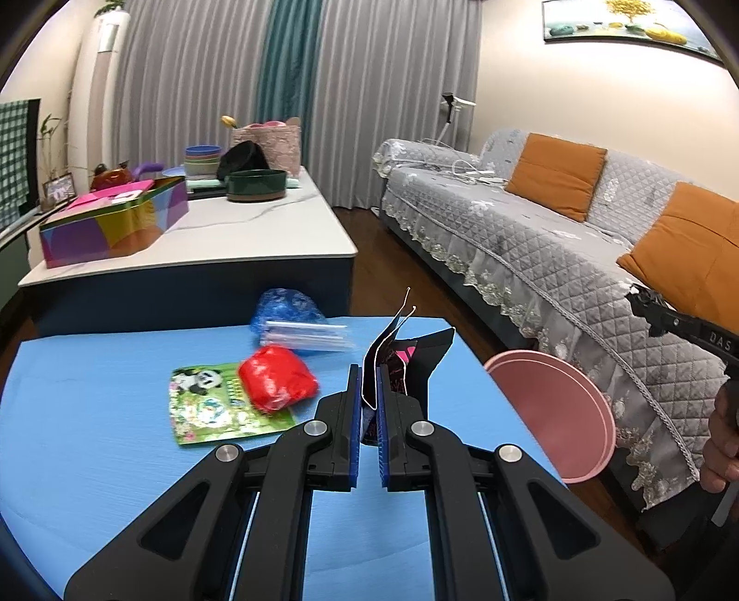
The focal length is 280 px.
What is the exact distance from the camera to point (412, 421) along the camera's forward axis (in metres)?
0.080

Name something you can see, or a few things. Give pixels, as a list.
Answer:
- bench (93,439)

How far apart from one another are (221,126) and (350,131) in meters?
0.954

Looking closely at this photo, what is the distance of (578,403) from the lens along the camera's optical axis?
0.366 meters

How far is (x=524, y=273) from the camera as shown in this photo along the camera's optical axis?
681 millimetres

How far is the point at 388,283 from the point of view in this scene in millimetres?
1170

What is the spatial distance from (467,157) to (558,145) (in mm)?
725

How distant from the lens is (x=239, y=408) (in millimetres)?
229

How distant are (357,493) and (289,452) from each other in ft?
0.565

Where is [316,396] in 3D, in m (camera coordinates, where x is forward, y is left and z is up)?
(0.271, 0.054, -0.095)

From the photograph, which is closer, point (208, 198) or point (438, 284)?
point (208, 198)

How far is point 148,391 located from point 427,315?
889mm

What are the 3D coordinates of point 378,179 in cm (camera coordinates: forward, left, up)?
(209.8, -6.7, 96.4)

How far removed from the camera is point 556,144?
1.024 metres

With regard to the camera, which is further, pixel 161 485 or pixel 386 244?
pixel 386 244

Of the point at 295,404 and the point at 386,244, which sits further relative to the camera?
the point at 386,244

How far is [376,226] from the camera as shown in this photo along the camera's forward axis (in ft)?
6.047

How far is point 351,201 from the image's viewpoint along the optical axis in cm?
214.1
